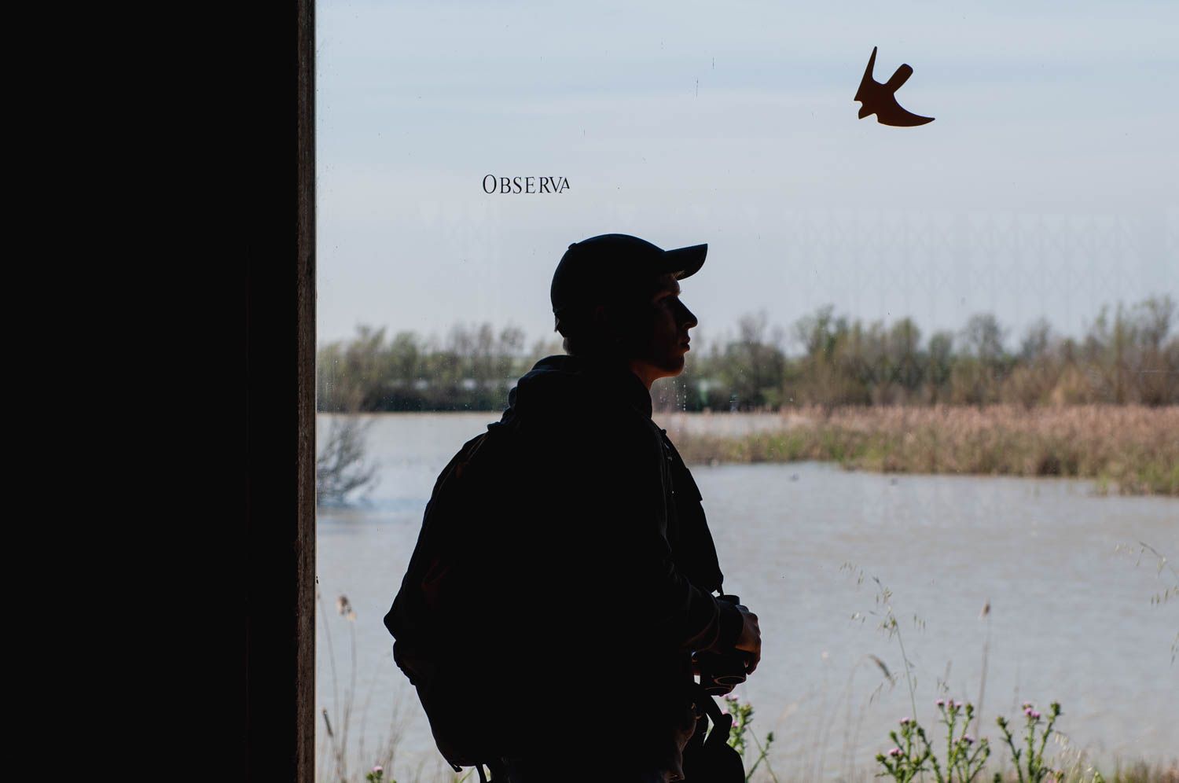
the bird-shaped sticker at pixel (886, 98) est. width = 0.4 feet.
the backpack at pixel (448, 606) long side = 1.5 feet.
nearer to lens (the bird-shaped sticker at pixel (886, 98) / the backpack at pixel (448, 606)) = The backpack.
